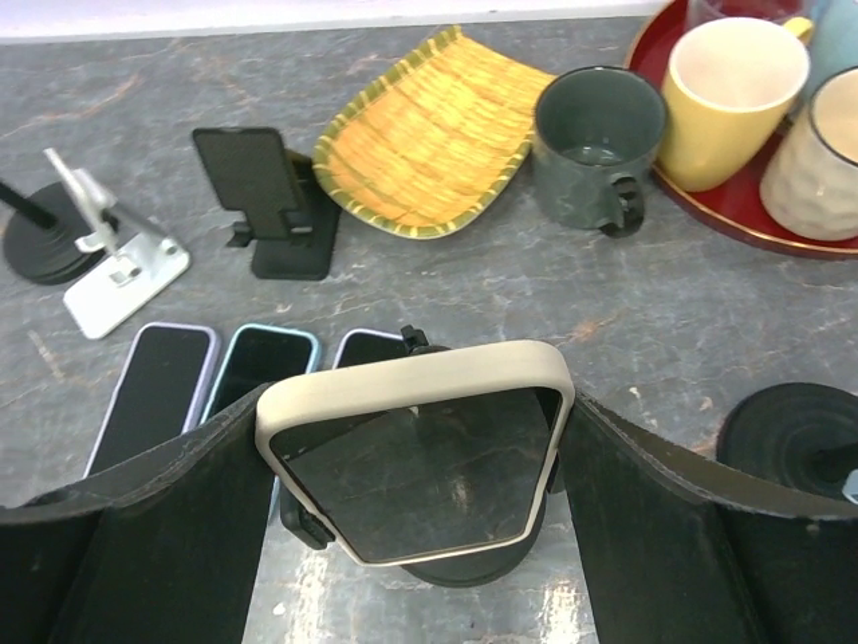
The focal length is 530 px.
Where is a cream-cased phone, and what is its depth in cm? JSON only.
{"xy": [418, 456], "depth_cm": 13.5}
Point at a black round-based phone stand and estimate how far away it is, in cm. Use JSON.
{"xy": [791, 435], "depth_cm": 32.8}
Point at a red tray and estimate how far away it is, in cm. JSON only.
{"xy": [731, 208], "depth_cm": 40.7}
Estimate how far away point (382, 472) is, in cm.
14.0
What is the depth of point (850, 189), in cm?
32.9
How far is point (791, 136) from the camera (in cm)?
35.0
